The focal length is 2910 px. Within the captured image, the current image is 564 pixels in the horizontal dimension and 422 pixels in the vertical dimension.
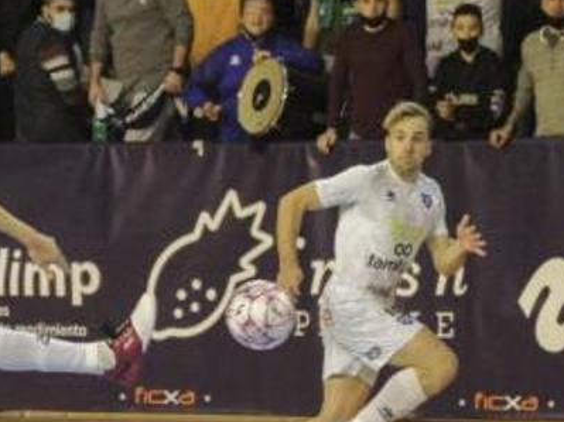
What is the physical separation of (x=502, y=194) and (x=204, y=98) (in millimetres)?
2711

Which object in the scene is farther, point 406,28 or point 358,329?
point 406,28

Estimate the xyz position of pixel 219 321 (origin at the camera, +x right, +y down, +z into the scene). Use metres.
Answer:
(-0.52, 0.92, 24.38)

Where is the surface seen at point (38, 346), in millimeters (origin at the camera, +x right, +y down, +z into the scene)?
(-1107, 619, 13245)

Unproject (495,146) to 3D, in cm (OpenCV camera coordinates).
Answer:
(172, -52, 2359)

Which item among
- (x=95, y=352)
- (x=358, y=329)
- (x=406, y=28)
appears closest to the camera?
(x=95, y=352)

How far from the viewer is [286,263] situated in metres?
16.4

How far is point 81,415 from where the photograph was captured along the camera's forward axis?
25074 mm

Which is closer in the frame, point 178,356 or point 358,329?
point 358,329

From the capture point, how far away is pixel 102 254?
24.8 meters

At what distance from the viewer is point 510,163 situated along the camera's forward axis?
2365cm

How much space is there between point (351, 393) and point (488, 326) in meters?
6.89

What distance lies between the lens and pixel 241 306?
15.6 meters

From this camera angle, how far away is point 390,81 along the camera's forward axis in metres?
23.5

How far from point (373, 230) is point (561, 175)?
6623 mm

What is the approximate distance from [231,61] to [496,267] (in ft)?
9.23

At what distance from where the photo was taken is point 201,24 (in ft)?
81.2

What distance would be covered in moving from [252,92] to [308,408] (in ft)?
8.78

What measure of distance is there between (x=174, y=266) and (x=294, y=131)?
1.52m

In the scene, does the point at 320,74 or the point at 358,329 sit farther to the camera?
the point at 320,74

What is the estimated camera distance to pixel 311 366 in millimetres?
24227

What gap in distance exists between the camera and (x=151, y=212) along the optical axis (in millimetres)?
24686

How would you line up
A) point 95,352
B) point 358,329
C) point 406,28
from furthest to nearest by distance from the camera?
point 406,28 > point 358,329 > point 95,352
